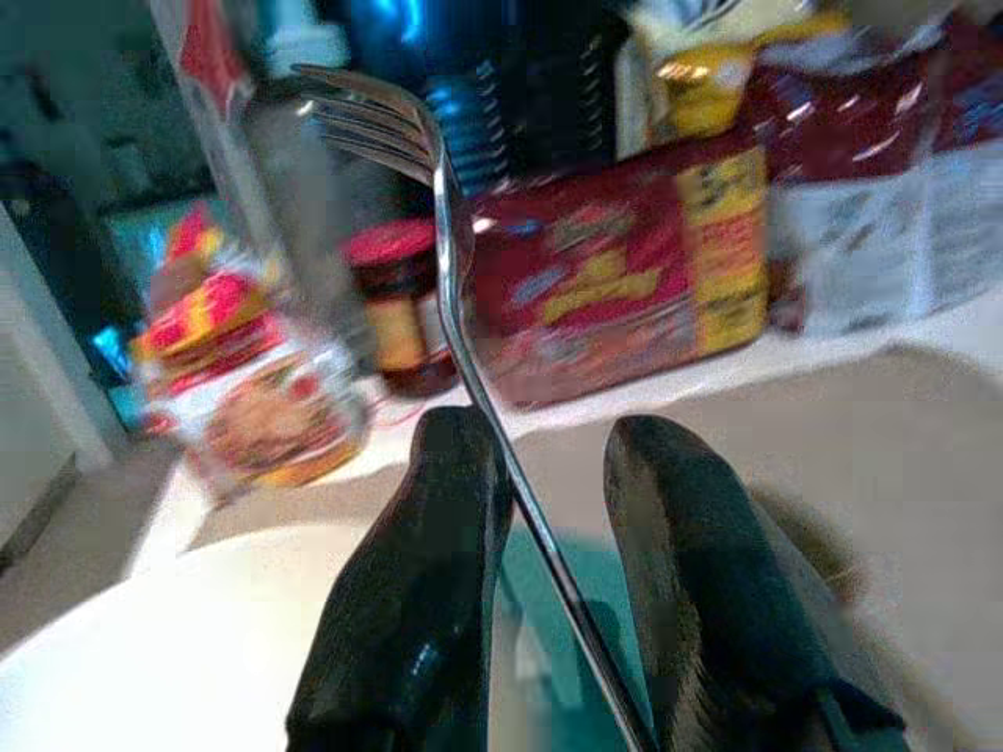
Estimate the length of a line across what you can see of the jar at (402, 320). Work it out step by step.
Real size ≈ 11.7 cm
Endpoints: (388, 224), (414, 397)
Apparent size = √((414 − 388)² + (397 − 224)²) = 175 px
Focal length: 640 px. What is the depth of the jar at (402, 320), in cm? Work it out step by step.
Depth = focal length × real size / apparent size = 640 × 11.7 / 175 = 42.8 cm
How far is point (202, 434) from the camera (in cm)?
33.7
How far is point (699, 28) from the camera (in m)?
0.536
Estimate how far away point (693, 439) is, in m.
0.089
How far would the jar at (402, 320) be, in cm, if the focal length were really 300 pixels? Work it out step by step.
Depth = focal length × real size / apparent size = 300 × 11.7 / 175 = 20.1 cm
